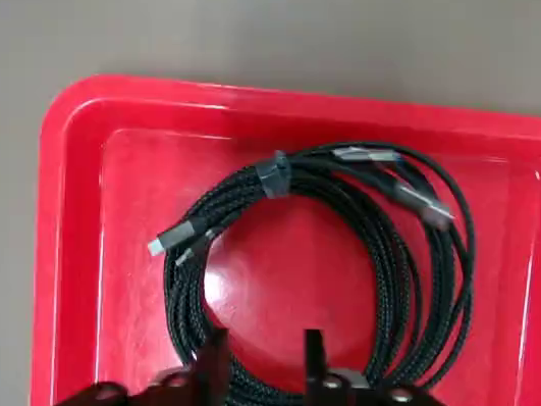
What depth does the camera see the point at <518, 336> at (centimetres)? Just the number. 26.1
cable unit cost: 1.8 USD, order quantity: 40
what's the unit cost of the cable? 1.8 USD
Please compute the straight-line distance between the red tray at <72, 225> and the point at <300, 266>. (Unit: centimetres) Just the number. 13.8
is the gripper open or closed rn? It's open, with a clear gap between the two fingers.
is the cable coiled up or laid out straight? coiled up
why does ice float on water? Ice is less dense than liquid water because its molecules are spaced further apart when frozen.
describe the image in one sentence A wrist-camera view of black braided cable sitting in a red tray on a grey surface, with dark gripper fingers at the bottom edge.
